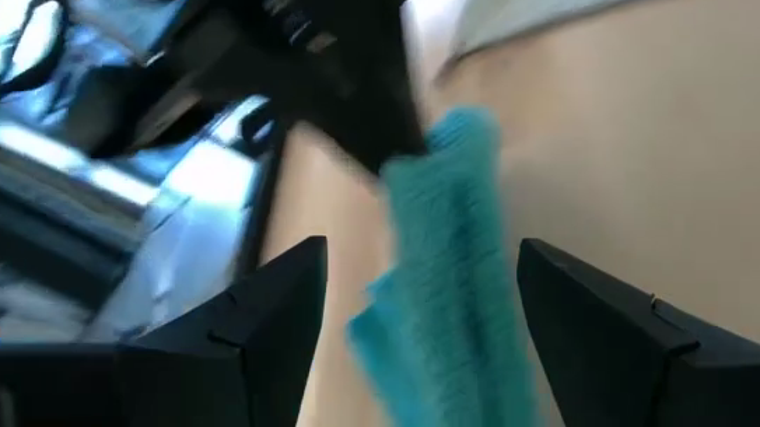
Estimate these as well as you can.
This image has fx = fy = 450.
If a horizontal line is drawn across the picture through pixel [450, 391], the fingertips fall above it.
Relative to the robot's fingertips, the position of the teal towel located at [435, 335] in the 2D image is lower.
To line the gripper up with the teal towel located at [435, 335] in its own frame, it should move 1 cm right and 4 cm down.
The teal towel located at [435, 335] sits 4 cm from the gripper's fingertips.
